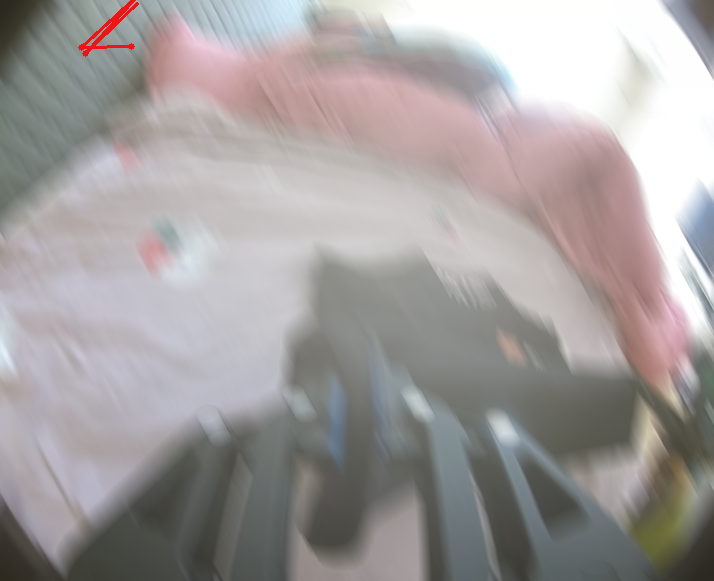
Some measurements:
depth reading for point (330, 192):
423 mm.
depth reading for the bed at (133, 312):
198 mm.
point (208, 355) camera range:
208 mm.
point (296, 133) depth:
446 mm.
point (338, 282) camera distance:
279 mm.
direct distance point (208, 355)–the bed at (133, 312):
92 mm.
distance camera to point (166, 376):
179 mm.
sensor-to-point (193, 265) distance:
258 mm.
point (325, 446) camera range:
63 mm.
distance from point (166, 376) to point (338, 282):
186 mm.
